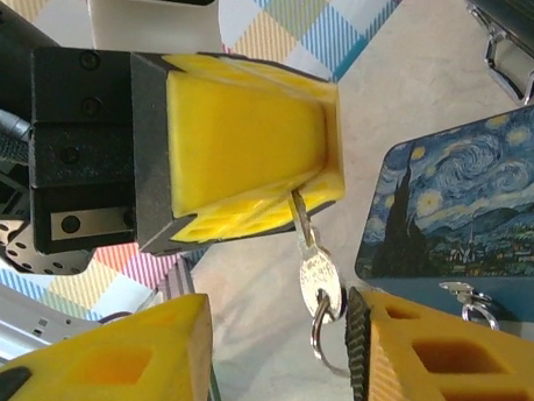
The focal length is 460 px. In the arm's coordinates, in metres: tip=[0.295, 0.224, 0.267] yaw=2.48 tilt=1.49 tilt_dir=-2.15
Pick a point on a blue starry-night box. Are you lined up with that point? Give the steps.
Blue starry-night box: pixel (519, 204)
Going straight down, the gripper lands: below the picture
Error right in the picture ≈ 0.032 m
Error up in the picture ≈ 0.156 m
Picture right, in the arm's axes = (cos(yaw), sin(yaw)) = (cos(2.48), sin(2.48)) = (-0.789, 0.614)
Picture up, in the arm's axes = (-sin(yaw), cos(yaw)) = (-0.614, -0.789)
Move = error right * picture right + error up * picture up = 0.032 * (-0.789, 0.614) + 0.156 * (-0.614, -0.789) = (-0.121, -0.103) m
Target = tip + move = (0.295, 0.224) + (-0.121, -0.103) = (0.174, 0.121) m
Length of the move = sqrt((-0.121)^2 + (-0.103)^2) = 0.159 m
Lined up (within 0.02 m)? 0.159 >= 0.02, so no
